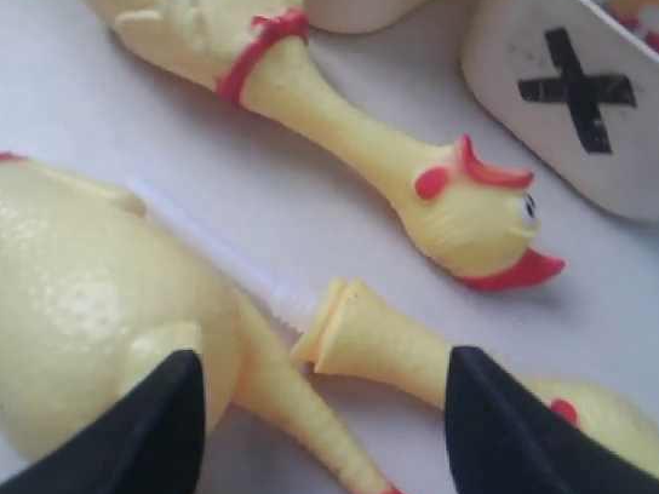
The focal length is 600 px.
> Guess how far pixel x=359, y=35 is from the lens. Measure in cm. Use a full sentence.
In this image, the depth of pixel x=359, y=35 is roughly 34 centimetres.
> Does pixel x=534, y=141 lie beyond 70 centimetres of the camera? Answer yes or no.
no
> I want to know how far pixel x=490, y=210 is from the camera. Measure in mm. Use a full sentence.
Pixel x=490, y=210 appears at a camera distance of 250 millimetres.
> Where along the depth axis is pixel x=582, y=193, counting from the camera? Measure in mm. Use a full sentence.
In camera coordinates, pixel x=582, y=193 has a depth of 308 millimetres.
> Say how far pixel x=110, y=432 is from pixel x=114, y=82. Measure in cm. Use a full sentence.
In the real scene, pixel x=110, y=432 and pixel x=114, y=82 are separated by 25 centimetres, point to point.
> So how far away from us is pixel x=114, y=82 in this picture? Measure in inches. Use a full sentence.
The distance from the camera to pixel x=114, y=82 is 12 inches.
